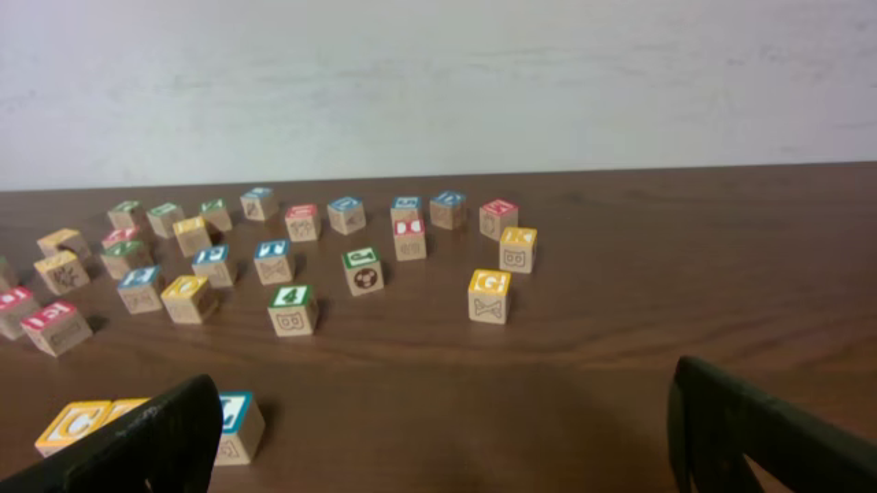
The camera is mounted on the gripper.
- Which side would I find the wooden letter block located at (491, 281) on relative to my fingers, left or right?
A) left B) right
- B
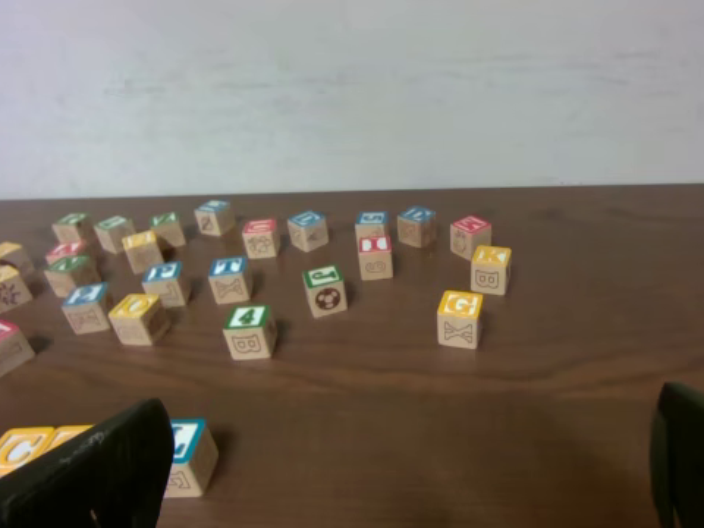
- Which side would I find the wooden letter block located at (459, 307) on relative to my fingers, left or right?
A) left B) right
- B
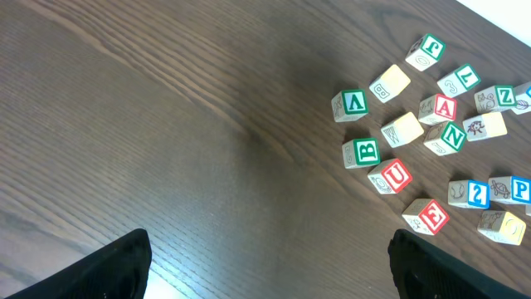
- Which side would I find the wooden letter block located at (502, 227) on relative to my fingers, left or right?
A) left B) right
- B
